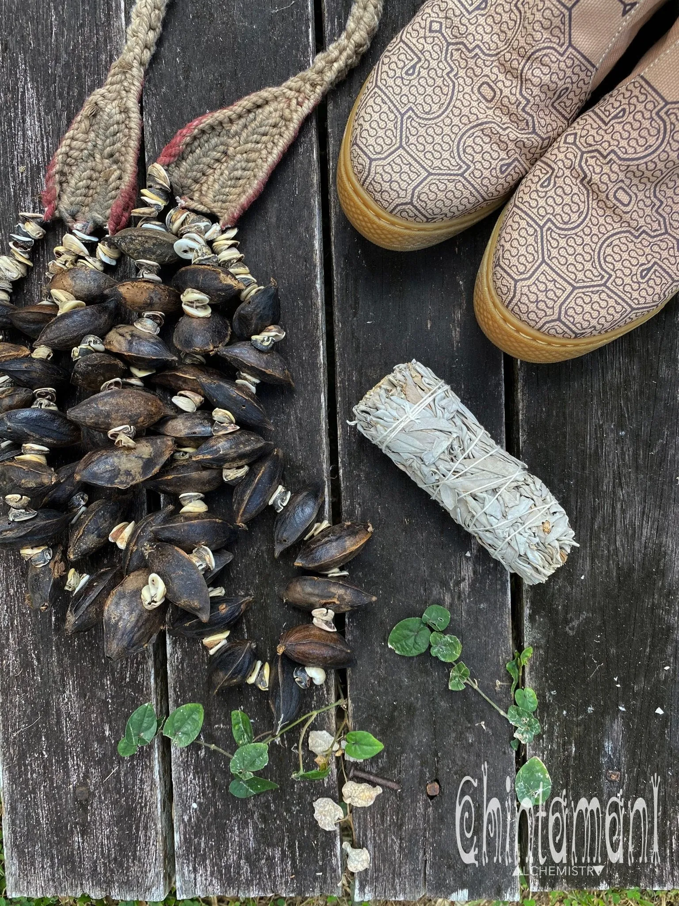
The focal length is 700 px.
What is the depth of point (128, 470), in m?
0.319
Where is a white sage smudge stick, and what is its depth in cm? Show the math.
Pixel: (465, 470)
Endpoints: (379, 383), (561, 564)
Apparent size = sqrt((561 - 379)^2 + (564 - 383)^2) = 257 px
Real size ≈ 12.0 cm
Depth = focal length * real size / apparent size = 700 * 12.0 / 257 = 32.7 cm
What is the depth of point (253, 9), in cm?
35.4
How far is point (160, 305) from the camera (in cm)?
33.4
